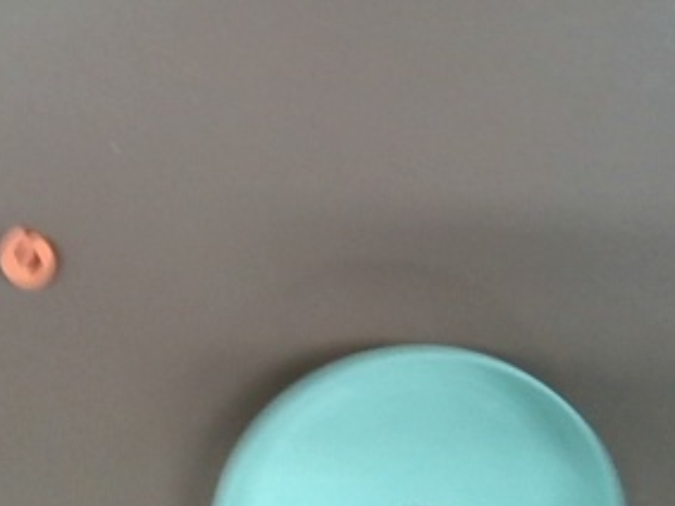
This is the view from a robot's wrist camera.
Operator: What's the depth of the spot at (354, 144) in this frame? Use centimeters.
Robot: 44
Operator: So is the spot at (351, 120) further from the camera than 90cm, would you say? Reply YES or NO.
Robot: NO
Operator: please estimate depth for the spot at (67, 285)
Use centimeters.
Robot: 43
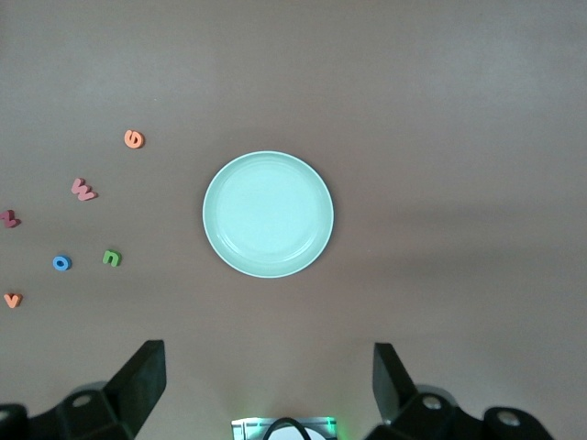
Operator: What's the depth of the spot at (51, 207) in this frame? Use centimeters.
Robot: 56
Operator: So is the spot at (40, 331) further from the camera than 120cm, would you say? Reply YES or NO.
Robot: NO
Operator: please estimate depth for the spot at (101, 89)
Use centimeters.
Robot: 51
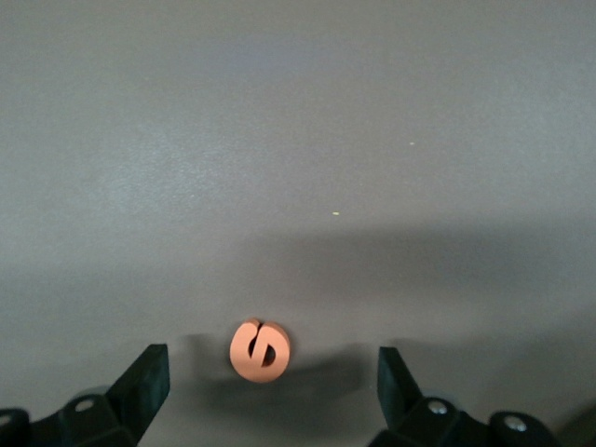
Operator: What's the depth of the spot at (52, 222) in this frame? Use centimeters.
Robot: 16
Operator: So is the spot at (8, 156) further from the camera than 10cm, would you say? Reply YES or NO.
Robot: YES
Operator: please estimate depth for the spot at (487, 215)
Use centimeters.
Robot: 15
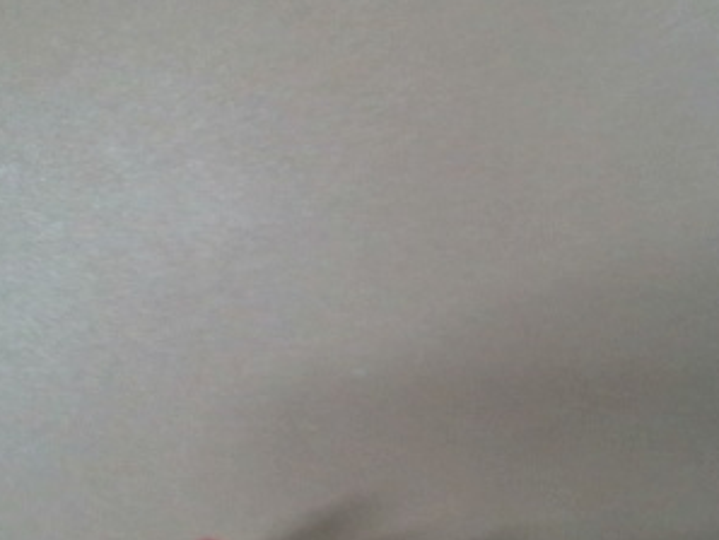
Operator: What's the depth of the spot at (324, 374) in this frame? Use centimeters.
Robot: 20
Operator: So is the spot at (705, 247) further from the camera than 10cm, would you say? Reply YES or NO.
Robot: YES
Operator: please estimate depth for the spot at (440, 268)
Use centimeters.
Robot: 20
